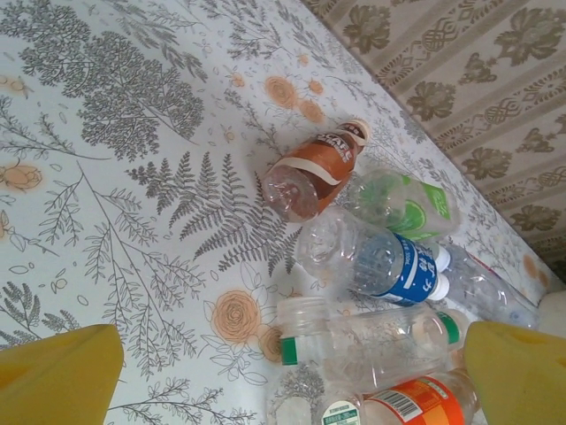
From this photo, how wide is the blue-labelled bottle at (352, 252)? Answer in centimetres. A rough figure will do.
My estimate is 6 centimetres.
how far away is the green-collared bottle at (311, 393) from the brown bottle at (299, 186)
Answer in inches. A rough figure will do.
Somewhere around 7 inches.
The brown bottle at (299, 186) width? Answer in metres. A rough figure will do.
I'd say 0.05 metres.
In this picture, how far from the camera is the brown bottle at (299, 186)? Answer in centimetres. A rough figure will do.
That's 28 centimetres.
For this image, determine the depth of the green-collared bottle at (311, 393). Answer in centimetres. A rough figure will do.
Roughly 28 centimetres.
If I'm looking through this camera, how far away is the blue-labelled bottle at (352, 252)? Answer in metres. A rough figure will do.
About 0.28 metres.
